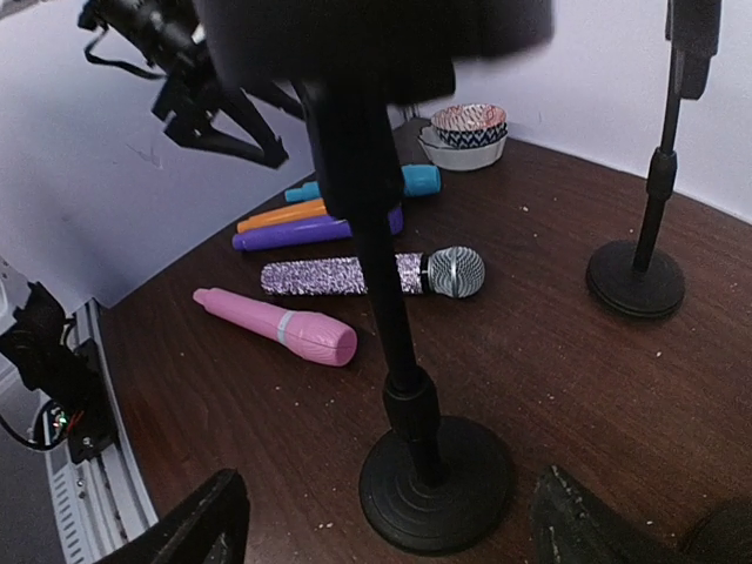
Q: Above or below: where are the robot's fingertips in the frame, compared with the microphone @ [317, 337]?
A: below
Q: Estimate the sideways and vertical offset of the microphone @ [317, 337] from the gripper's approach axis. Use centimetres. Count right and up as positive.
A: [-5.8, -9.5]
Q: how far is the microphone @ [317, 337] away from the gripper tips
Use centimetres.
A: 25.4
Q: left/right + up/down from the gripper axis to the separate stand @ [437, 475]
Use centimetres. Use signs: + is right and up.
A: [3.4, -12.3]
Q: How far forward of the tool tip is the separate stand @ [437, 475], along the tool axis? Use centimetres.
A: 10.2
